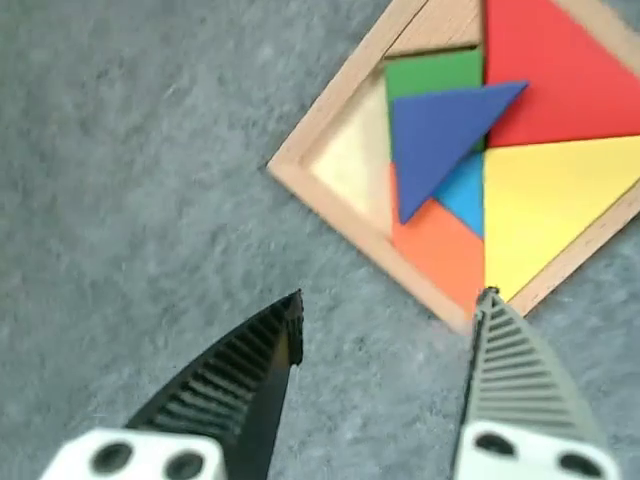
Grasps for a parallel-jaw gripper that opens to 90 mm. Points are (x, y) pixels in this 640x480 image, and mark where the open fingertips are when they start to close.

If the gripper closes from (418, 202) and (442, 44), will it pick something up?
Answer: No

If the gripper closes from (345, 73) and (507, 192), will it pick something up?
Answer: Yes

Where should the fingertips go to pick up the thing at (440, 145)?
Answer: [[368, 85], [483, 177]]

